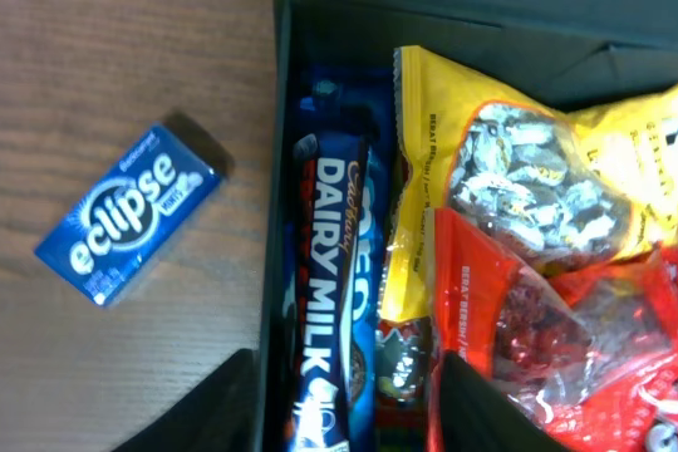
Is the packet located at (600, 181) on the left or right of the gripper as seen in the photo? Right.
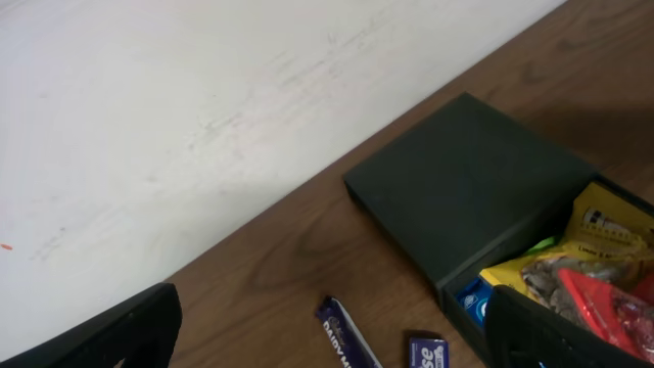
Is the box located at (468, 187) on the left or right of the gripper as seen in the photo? Right.
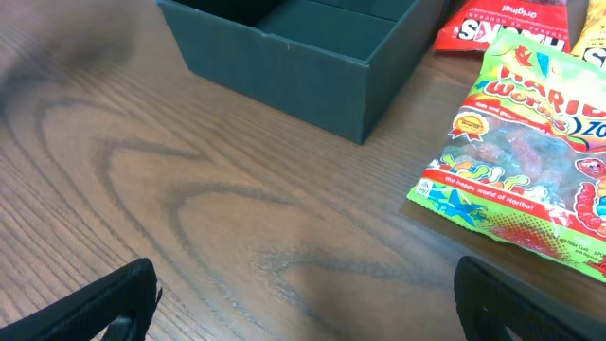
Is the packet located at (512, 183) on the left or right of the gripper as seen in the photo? Right.
